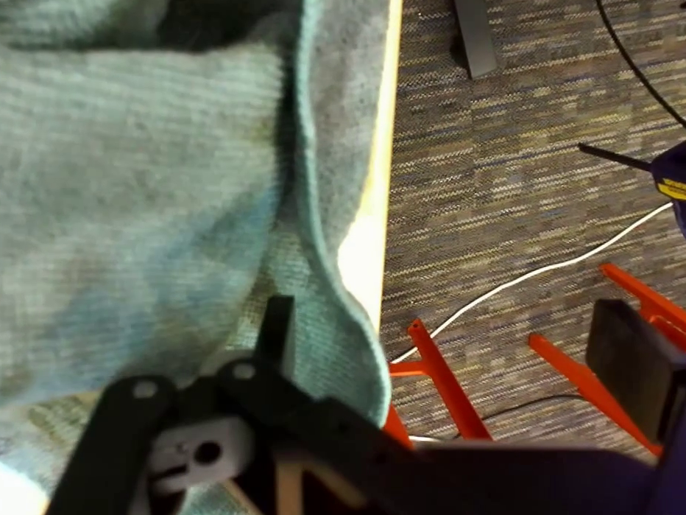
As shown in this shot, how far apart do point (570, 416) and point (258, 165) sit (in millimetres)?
1863

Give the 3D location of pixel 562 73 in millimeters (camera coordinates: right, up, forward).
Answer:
(524, 439, 1285)

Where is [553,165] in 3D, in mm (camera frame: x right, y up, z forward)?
(538, 235, 1374)

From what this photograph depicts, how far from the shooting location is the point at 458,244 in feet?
4.571

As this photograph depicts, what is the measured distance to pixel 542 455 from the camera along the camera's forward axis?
0.092 m

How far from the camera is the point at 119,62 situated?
81 mm

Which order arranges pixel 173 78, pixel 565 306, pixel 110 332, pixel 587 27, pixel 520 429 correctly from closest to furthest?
pixel 173 78
pixel 110 332
pixel 587 27
pixel 565 306
pixel 520 429

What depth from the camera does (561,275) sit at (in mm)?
1518

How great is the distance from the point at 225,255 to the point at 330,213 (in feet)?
0.119

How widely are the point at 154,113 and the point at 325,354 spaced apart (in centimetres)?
10.5

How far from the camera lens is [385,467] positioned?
0.264 ft

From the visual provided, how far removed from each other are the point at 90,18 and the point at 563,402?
184.4cm

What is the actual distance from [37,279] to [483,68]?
118.5 centimetres

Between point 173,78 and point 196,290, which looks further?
point 196,290

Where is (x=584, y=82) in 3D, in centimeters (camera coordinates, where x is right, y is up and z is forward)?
(58.7, 42.6, 130.8)

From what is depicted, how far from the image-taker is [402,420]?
157.3cm

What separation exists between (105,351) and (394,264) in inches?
50.17

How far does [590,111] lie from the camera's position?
1.342m

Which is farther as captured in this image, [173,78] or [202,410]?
[202,410]

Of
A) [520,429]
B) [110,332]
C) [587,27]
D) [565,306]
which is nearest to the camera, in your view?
[110,332]

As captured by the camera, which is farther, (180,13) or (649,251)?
(649,251)

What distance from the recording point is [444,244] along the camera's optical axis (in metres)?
1.383

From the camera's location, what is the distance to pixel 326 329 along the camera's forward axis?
17.2 centimetres
